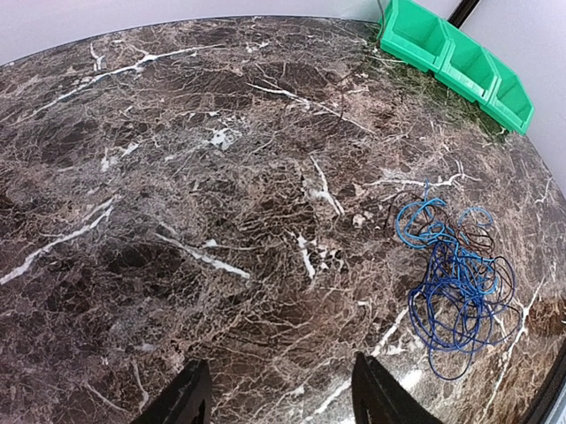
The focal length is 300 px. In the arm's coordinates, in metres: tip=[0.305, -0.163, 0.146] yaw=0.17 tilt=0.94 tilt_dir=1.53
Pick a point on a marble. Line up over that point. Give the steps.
Marble: at (203, 172)
Spot straight below the gripper: (233, 367)
Offset right in the picture: about -0.035 m
Offset up in the picture: about 0.167 m
Picture right, in the arm's axes = (cos(yaw), sin(yaw)) = (cos(0.17), sin(0.17)) = (0.986, 0.169)
Picture up, in the arm's axes = (-sin(yaw), cos(yaw)) = (-0.169, 0.986)
Move = offset right * picture right + offset up * picture up = -0.035 * (0.986, 0.169) + 0.167 * (-0.169, 0.986) = (-0.063, 0.159) m
New position = tip + move = (0.305, -0.163) + (-0.063, 0.159) = (0.242, -0.004) m
Length of the move = sqrt((-0.063)^2 + 0.159^2) = 0.171 m
Already lined up (within 0.02 m)? 0.171 >= 0.02, so no
